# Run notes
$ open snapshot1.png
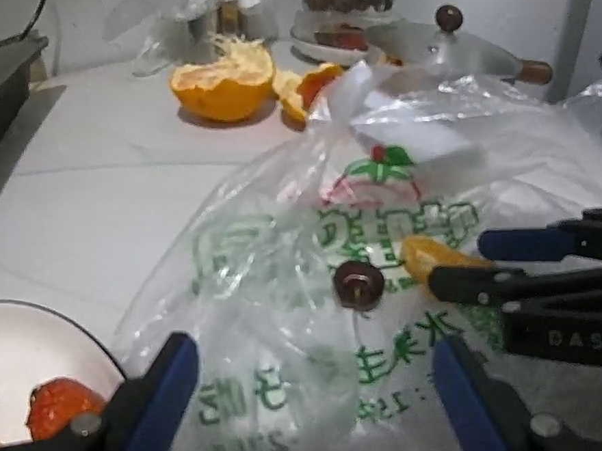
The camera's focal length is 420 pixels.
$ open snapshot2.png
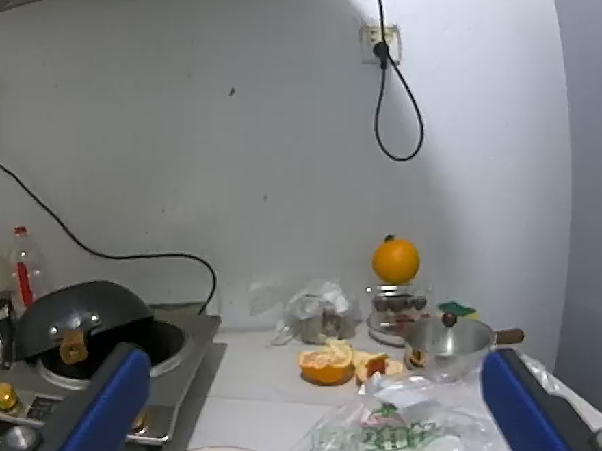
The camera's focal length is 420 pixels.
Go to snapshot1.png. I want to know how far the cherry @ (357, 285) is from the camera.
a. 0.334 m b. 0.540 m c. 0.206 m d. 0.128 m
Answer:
c
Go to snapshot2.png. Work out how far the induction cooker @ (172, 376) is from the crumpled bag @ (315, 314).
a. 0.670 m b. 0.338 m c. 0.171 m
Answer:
b
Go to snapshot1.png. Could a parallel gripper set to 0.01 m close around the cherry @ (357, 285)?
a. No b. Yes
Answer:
a
